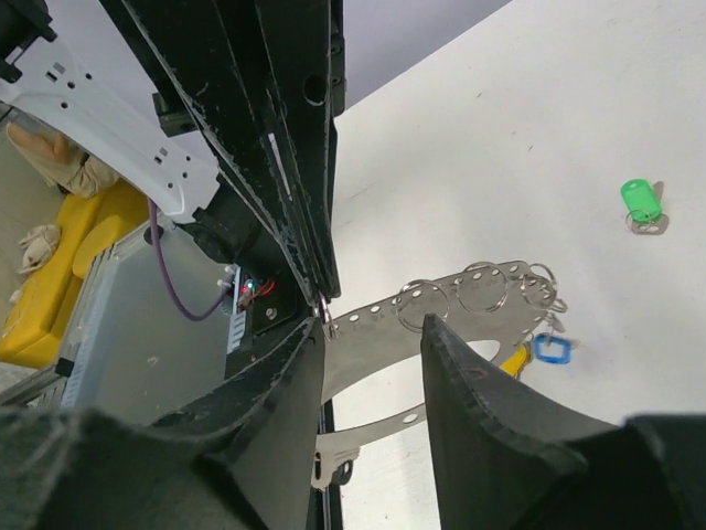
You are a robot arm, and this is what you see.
Q: Compare the depth of the point at (481,81) and the point at (595,254). Which is farther?
A: The point at (481,81)
Q: So how far away from us is the point at (89,401) in this picture?
A: 738 mm
Q: Which lies at the greater depth: the point at (640,73) or the point at (209,86)?
A: The point at (640,73)
Q: So how far away from us is the point at (646,244) in this picture?
A: 362 mm
